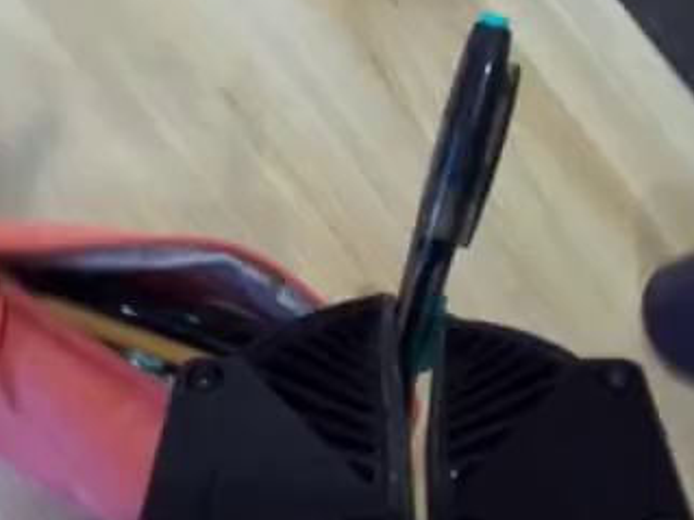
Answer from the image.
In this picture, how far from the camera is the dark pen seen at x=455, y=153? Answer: ~0.177 m.
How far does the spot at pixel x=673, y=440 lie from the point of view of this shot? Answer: ~0.430 m.
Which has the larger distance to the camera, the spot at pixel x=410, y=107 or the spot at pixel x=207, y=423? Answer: The spot at pixel x=410, y=107.
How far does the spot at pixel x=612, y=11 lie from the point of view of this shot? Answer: ~0.507 m.
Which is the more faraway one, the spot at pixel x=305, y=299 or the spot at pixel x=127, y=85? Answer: The spot at pixel x=127, y=85.
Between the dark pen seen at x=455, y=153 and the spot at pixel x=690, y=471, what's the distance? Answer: ~0.332 m.
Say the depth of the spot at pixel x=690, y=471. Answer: ~0.428 m.
